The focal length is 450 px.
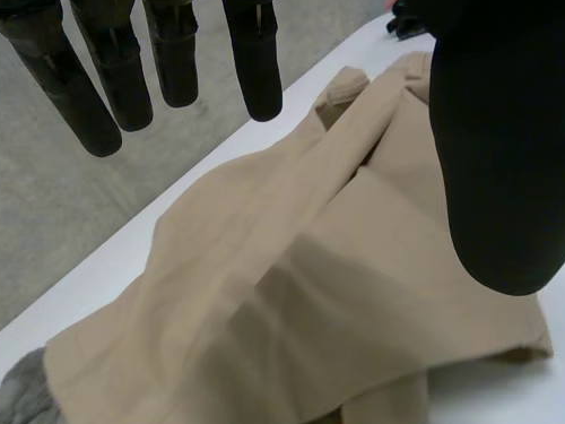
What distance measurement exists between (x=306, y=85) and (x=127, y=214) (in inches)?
15.34

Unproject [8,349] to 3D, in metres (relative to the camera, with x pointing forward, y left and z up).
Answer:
(0.539, 0.353, -0.177)

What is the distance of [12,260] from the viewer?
24.37 inches

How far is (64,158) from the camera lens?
0.65m

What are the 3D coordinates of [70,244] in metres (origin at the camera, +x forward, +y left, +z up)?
(0.665, 0.328, -0.051)

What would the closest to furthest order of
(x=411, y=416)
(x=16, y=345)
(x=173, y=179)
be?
(x=411, y=416)
(x=16, y=345)
(x=173, y=179)

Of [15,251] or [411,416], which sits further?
[15,251]

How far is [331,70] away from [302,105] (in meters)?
0.12

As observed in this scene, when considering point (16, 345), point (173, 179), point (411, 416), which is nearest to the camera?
point (411, 416)

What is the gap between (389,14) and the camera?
936mm

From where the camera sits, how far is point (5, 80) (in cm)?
59.8

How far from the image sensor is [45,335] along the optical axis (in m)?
0.52

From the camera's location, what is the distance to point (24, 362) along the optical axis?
38.5 centimetres

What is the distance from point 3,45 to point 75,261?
32.0 centimetres

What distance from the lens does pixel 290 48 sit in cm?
87.7

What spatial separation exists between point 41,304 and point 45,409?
0.33 m

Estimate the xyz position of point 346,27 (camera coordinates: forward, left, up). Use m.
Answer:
(0.954, -0.132, 0.384)

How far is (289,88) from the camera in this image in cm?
85.6

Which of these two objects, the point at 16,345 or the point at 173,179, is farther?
the point at 173,179

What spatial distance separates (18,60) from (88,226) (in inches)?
10.01

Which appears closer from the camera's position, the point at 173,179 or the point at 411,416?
the point at 411,416

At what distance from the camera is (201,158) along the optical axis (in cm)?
78.2

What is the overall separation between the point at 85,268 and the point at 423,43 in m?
0.59
